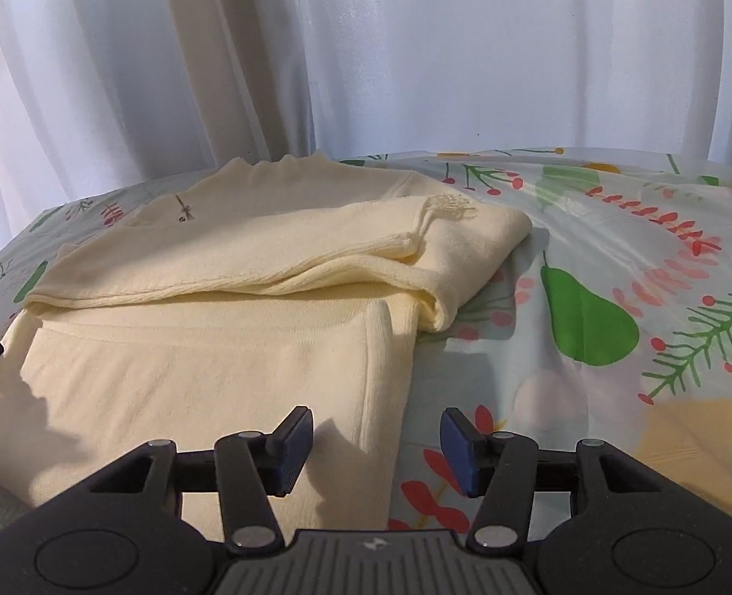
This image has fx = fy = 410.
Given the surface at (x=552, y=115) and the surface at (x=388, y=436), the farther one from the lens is the surface at (x=552, y=115).
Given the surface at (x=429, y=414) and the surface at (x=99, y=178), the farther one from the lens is the surface at (x=99, y=178).
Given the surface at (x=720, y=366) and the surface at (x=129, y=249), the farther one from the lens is the surface at (x=129, y=249).
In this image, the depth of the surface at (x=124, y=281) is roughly 31.4 cm.
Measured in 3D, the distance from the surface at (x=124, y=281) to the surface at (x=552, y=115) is 48.1 cm.
